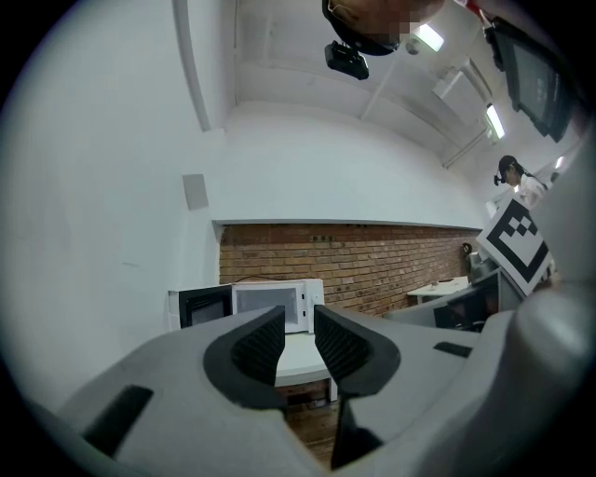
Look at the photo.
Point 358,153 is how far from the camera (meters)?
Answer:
around 1.292 m
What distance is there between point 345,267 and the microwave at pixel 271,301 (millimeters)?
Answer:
around 720 mm
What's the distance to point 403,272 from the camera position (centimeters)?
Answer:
around 120.4 cm
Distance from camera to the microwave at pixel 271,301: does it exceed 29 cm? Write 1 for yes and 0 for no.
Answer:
1
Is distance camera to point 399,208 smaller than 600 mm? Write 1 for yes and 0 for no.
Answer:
0
